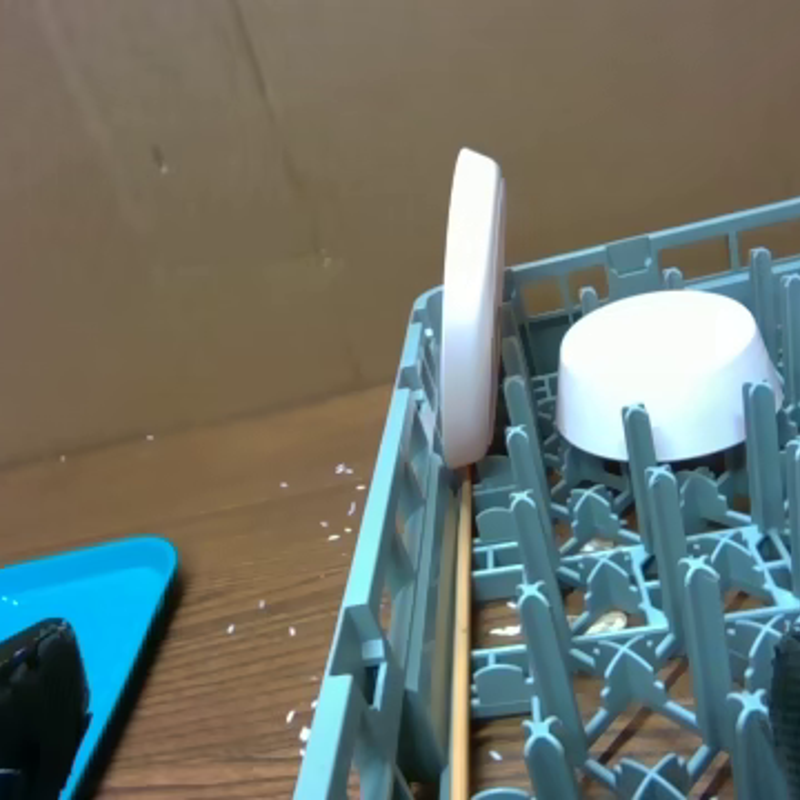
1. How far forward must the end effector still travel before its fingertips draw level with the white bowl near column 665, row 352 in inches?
~9.9 in.
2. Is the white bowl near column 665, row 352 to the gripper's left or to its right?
Right.
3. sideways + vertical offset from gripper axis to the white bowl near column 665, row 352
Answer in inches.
4.5 in to the right and 2.1 in down.
